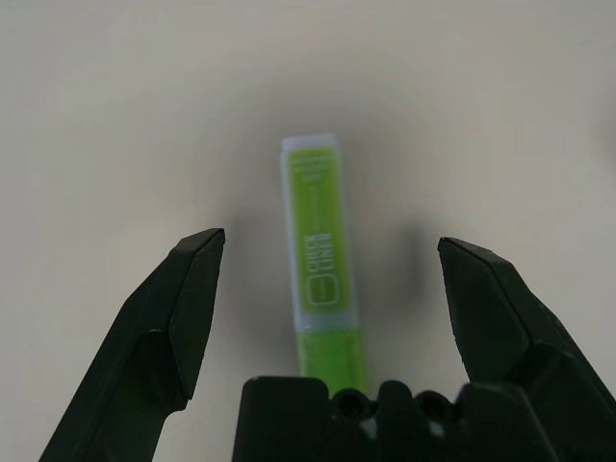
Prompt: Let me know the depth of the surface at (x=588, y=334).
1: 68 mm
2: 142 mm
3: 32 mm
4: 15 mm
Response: 2

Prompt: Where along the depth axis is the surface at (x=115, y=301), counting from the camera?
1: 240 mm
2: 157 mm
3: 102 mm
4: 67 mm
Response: 2

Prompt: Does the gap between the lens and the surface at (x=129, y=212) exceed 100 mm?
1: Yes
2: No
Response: 1

